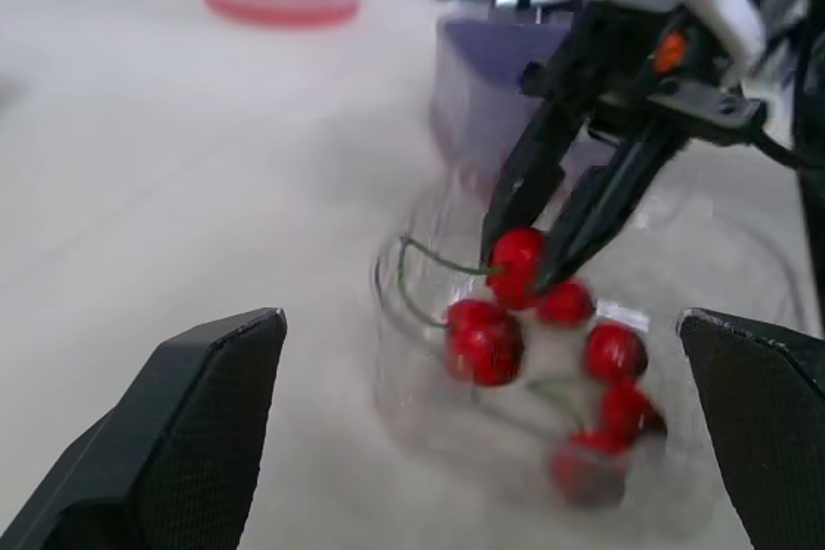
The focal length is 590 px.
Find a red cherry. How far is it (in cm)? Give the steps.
Location: (614, 354)
Edges: (584, 353), (645, 353)
Size in the image = 645 - 584 = 61 px
Real size ~ 2.8 cm
Depth = focal length * real size / size in the image = 590 * 2.8 / 61 = 27.1 cm
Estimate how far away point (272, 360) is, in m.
0.094
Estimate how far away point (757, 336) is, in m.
0.080
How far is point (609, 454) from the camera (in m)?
0.240
